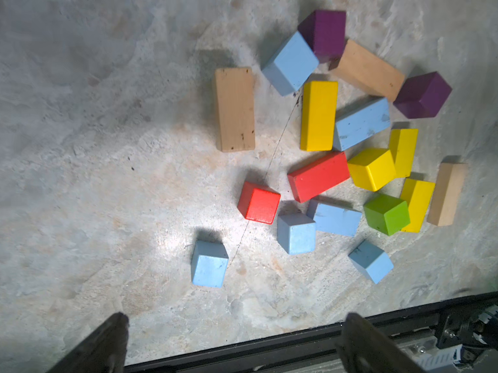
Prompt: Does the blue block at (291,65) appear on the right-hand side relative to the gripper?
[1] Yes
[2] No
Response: [1]

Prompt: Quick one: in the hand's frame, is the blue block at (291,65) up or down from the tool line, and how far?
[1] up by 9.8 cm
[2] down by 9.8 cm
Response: [1]

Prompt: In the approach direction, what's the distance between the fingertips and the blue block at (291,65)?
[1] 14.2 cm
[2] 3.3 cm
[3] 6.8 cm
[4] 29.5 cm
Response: [1]

